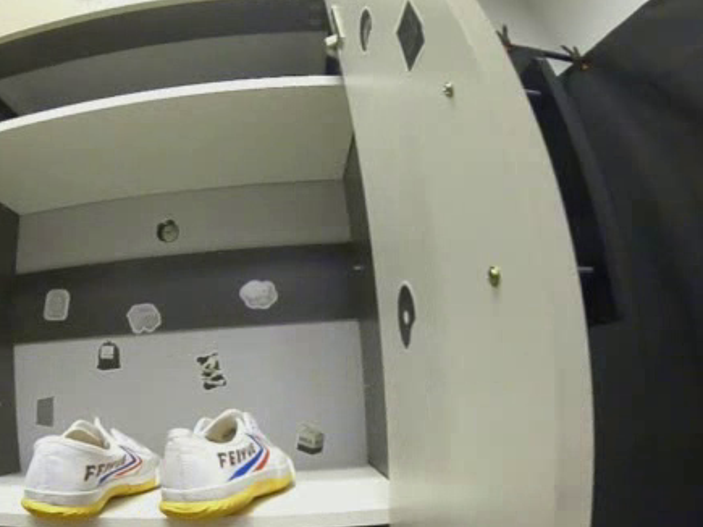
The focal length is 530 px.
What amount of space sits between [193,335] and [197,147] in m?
0.29

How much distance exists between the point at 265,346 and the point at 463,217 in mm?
508

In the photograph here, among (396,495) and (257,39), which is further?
(257,39)

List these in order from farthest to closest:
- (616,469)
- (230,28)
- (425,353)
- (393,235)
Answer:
(616,469), (230,28), (393,235), (425,353)

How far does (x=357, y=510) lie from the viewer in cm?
37.2

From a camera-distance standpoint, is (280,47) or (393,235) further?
(280,47)

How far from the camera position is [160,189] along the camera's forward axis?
715 mm

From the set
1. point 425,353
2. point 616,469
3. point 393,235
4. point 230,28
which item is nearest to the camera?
point 425,353

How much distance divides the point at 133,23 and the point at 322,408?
62.5cm

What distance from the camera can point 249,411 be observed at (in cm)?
65.5

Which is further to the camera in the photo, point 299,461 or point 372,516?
point 299,461

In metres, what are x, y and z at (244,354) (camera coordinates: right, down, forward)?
(-0.143, 0.139, 0.678)

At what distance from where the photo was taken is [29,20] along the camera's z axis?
0.49m

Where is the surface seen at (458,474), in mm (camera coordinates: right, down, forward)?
(56, 112, 230)

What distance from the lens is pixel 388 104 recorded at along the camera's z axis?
1.144 feet

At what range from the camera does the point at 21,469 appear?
1.880 feet

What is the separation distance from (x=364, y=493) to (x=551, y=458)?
0.35 m

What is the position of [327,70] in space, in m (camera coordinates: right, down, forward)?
(-0.020, -0.312, 0.690)

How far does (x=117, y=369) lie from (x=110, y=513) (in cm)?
32.6

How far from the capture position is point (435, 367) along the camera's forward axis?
0.902ft

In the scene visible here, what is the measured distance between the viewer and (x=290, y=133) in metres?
0.61

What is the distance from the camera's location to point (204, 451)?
0.34m

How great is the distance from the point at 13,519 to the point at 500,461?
1.369 ft
